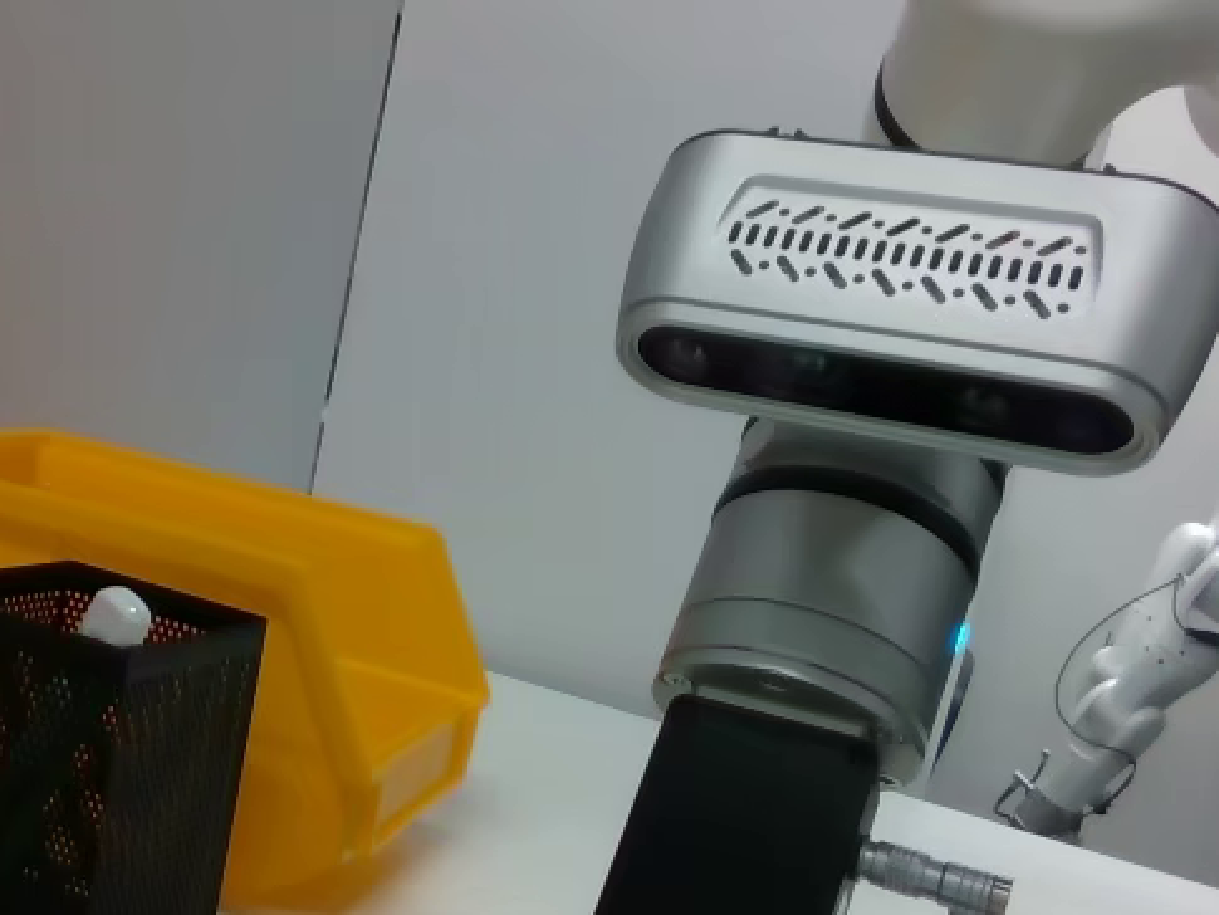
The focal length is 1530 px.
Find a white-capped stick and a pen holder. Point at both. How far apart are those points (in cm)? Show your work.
White-capped stick: at (114, 614), depth: about 37.6 cm
Pen holder: at (51, 793), depth: about 38.8 cm
Gap across the image: about 4.9 cm
Depth gap = 38.8 - 37.6 = 1.2 cm
Straight-line distance = sqrt(gap across the image^2 + depth gap^2) = sqrt(4.9^2 + 1.2^2) = 5.0 cm
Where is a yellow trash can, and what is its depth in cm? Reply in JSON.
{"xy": [277, 604], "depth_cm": 47.7}
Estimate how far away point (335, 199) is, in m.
0.90
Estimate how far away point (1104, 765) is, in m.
1.96
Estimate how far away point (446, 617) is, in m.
0.60
